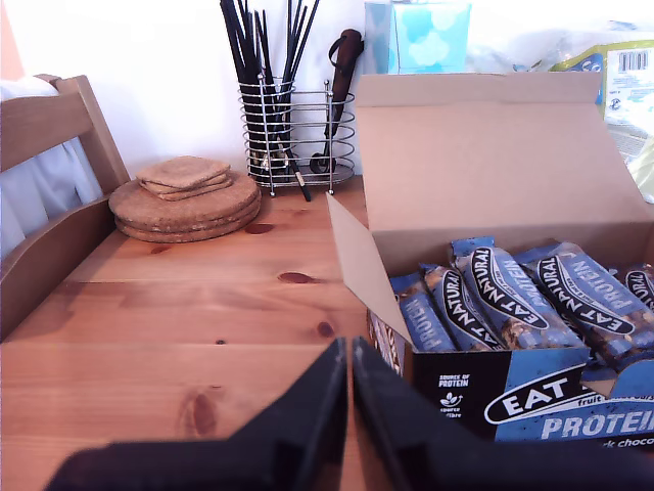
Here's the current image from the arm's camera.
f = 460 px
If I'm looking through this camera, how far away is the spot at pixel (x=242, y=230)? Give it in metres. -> 0.629 m.
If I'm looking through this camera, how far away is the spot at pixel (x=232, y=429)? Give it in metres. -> 0.315 m.
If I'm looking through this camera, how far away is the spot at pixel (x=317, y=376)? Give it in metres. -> 0.104 m.
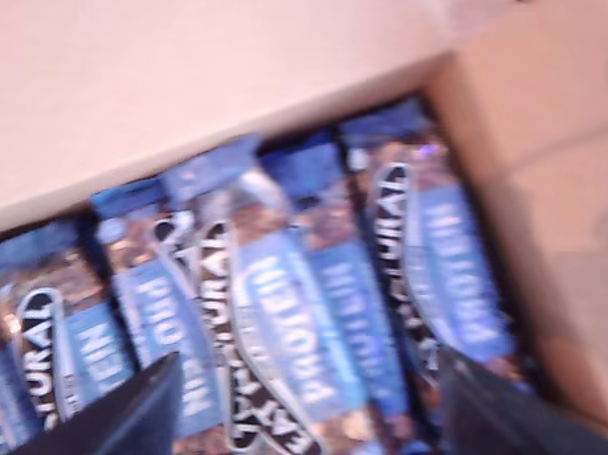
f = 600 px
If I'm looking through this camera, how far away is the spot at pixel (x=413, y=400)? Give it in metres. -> 0.231 m.
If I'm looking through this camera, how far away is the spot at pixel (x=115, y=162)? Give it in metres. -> 0.199 m.
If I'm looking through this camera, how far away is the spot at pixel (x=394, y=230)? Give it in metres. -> 0.233 m.
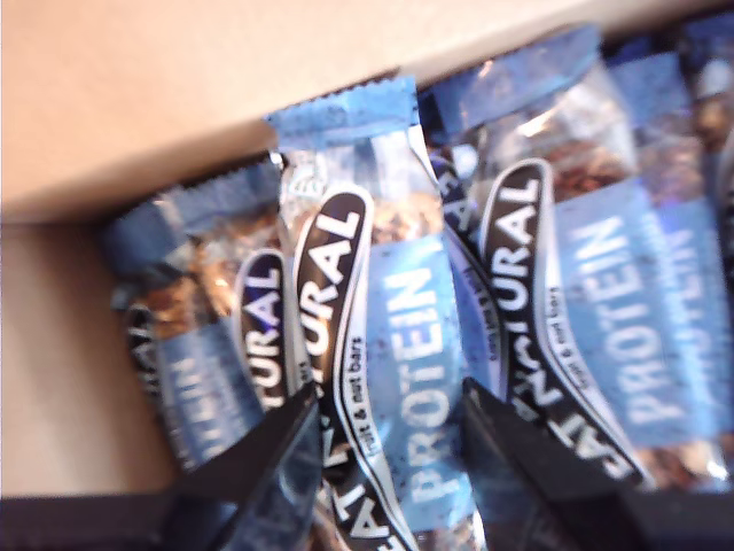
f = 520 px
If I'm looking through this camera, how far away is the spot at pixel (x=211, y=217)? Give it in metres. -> 0.145 m.
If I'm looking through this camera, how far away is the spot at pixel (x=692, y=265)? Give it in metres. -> 0.143 m.
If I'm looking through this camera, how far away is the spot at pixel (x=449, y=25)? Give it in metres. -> 0.107 m.
